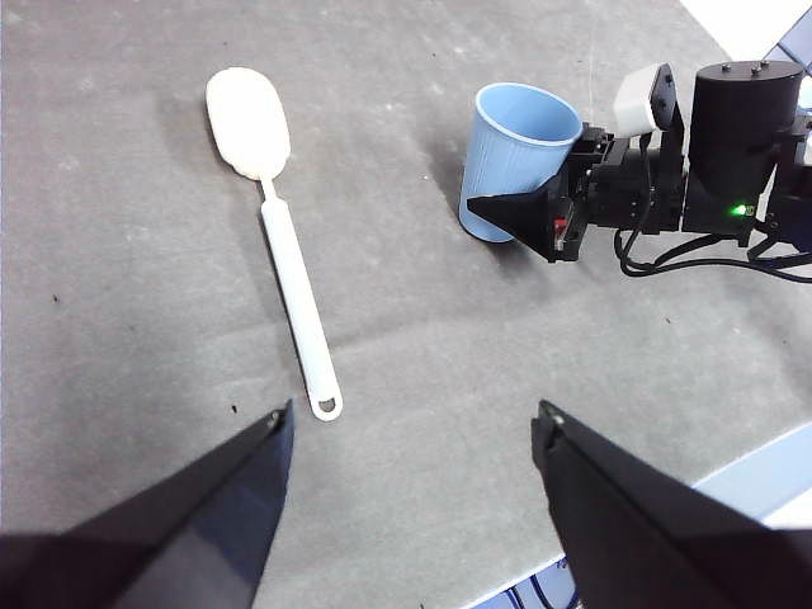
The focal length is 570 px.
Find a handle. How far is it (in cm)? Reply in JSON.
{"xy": [302, 314], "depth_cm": 37.5}
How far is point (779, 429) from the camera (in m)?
0.503
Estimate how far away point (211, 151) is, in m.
0.445
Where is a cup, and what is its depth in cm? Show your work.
Pixel: (537, 145)
Endpoints: (467, 156), (558, 171)
Size in pixels = √((558 − 467)² + (171 − 156)²) = 92 px
Physical size ≈ 6.9 cm
Distance = focal length × physical size / size in pixels = 570 × 6.9 / 92 = 42.8 cm
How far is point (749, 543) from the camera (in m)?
0.064
